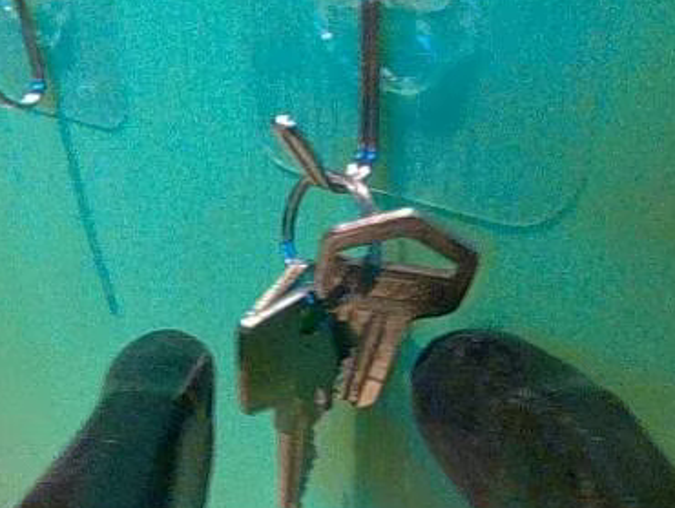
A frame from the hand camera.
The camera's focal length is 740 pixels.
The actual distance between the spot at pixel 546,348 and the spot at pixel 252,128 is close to 2in.
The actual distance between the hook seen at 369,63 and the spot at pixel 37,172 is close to 4in.
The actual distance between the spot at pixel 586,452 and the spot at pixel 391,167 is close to 2in.
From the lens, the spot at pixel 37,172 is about 7in away.
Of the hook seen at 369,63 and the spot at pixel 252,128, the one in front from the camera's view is the hook seen at 369,63.
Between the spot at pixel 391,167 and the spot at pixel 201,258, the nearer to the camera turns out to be the spot at pixel 391,167.
